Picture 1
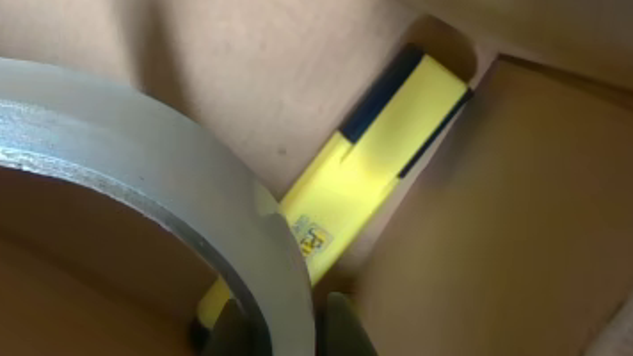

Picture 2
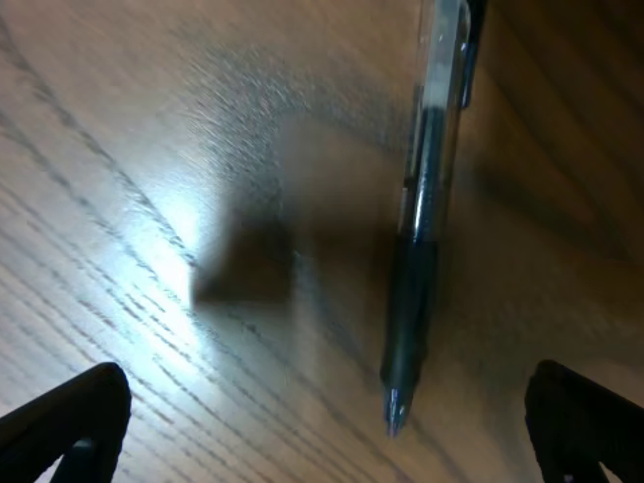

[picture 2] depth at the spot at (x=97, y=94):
10.8 cm
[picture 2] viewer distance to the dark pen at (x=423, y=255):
11.2 cm
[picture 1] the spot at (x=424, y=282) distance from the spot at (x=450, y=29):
7.4 cm
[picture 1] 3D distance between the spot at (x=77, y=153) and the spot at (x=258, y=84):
10.4 cm
